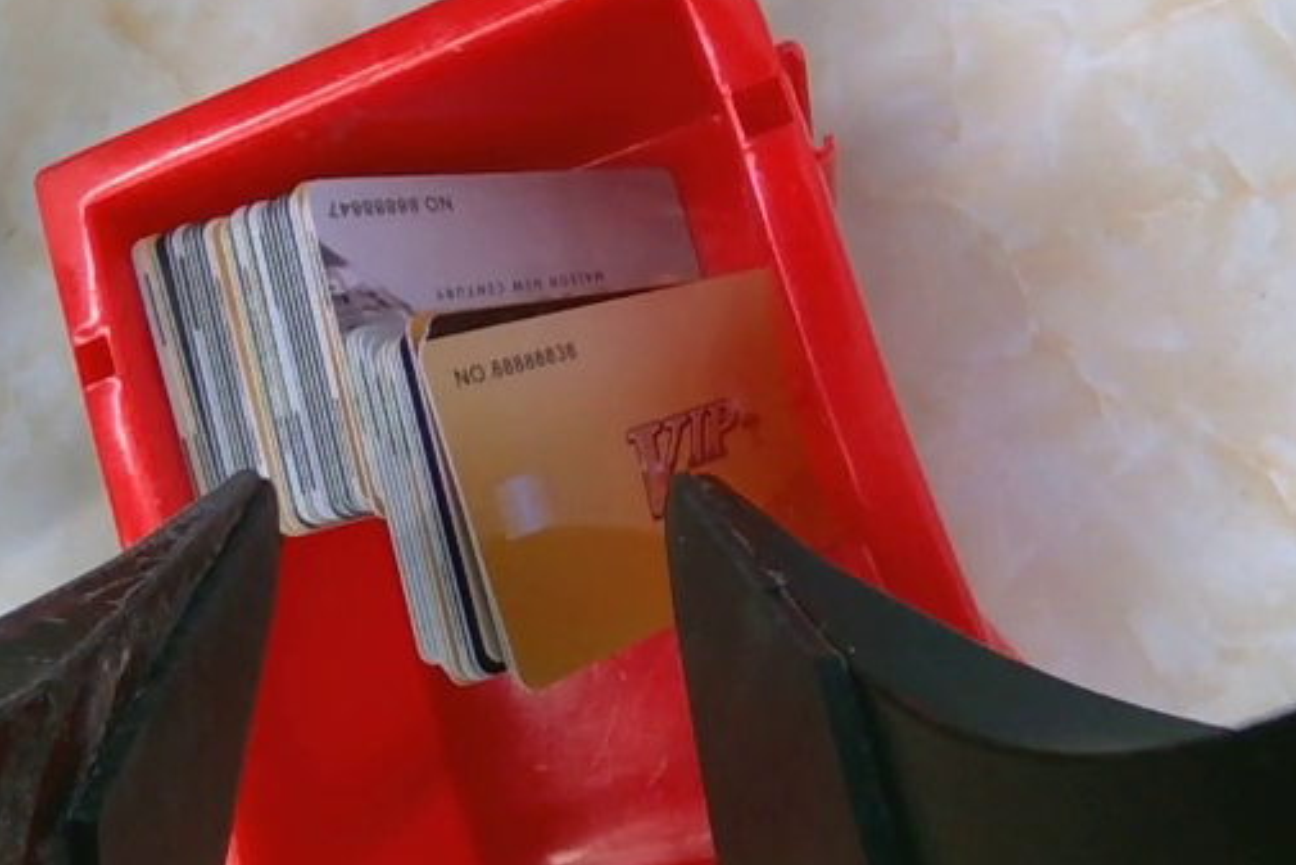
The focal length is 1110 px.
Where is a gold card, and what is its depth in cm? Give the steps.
Location: (622, 393)
Edge pixels: (591, 304), (670, 620)
Size in the image = √((670 − 591)² + (620 − 304)²) = 326 px
Physical size ≈ 5.3 cm
Depth = focal length × physical size ÷ size in the image = 1110 × 5.3 ÷ 326 = 18.0 cm
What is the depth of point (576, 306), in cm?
18.5
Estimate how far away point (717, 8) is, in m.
0.156
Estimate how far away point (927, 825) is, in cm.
6.4
